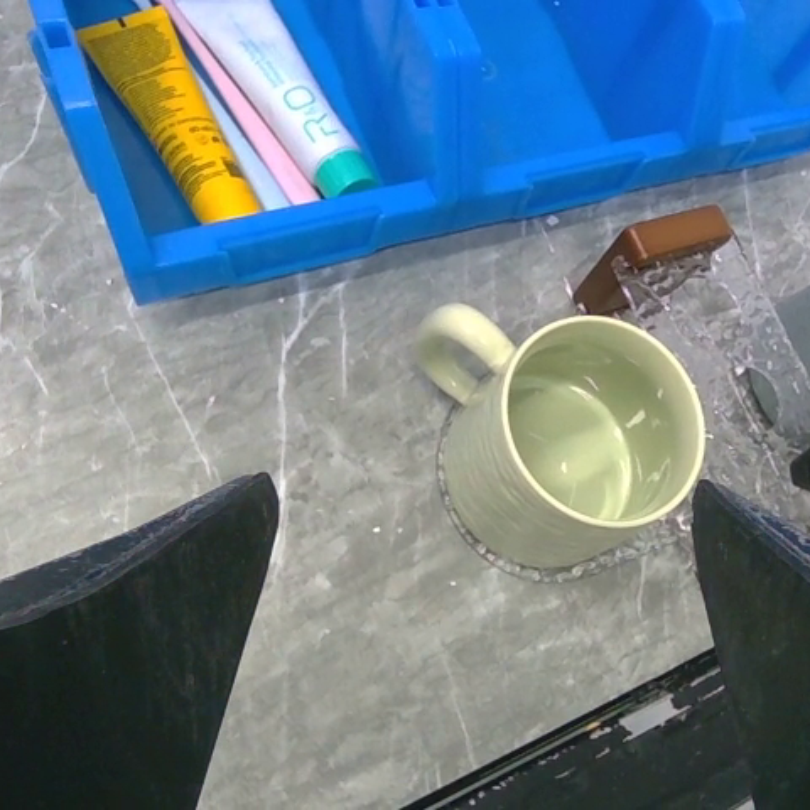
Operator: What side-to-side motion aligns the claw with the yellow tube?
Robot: Left by 19.1 cm
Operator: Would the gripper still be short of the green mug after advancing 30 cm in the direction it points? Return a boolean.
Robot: False
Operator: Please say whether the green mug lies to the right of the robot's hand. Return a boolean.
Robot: True
